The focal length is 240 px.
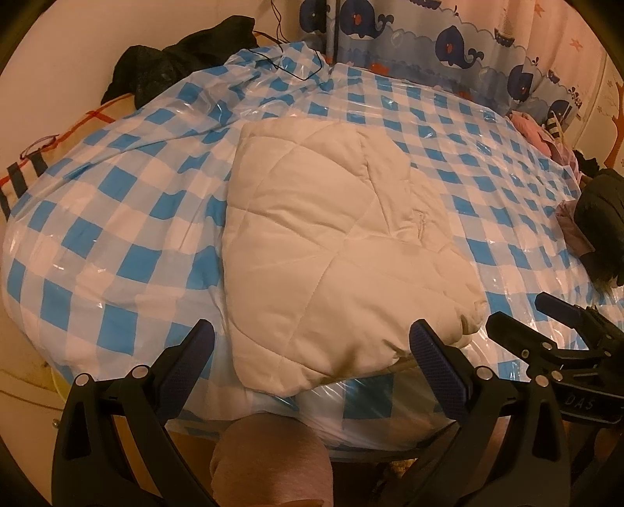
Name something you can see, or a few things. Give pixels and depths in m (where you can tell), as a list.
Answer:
- glossy blue-and-white checked sheet [487,164]: 0.538 m
- curtain [448,42]
- checked plastic cover [116,203]: 0.280 m
- black garment [175,62]
- cream quilted jacket [332,242]: 0.199 m

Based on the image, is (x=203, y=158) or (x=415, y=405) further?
(x=203, y=158)

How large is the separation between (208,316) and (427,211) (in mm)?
299

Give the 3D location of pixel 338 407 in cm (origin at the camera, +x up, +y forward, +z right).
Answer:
(-16.6, 22.2, 3.0)

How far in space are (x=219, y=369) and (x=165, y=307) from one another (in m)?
0.096

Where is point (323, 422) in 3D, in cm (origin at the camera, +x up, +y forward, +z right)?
(-18.2, 21.5, 1.4)

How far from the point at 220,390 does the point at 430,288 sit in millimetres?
228

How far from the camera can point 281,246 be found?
18.9 cm

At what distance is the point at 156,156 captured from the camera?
354 millimetres

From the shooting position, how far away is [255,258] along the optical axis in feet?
0.620

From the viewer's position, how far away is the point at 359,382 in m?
0.235

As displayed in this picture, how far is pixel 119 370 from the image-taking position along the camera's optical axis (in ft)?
0.612

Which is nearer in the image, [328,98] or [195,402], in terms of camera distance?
[195,402]

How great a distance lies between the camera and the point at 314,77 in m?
0.663

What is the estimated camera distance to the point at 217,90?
1.486 feet

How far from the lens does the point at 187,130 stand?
423mm

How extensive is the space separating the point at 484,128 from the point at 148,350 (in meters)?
1.085
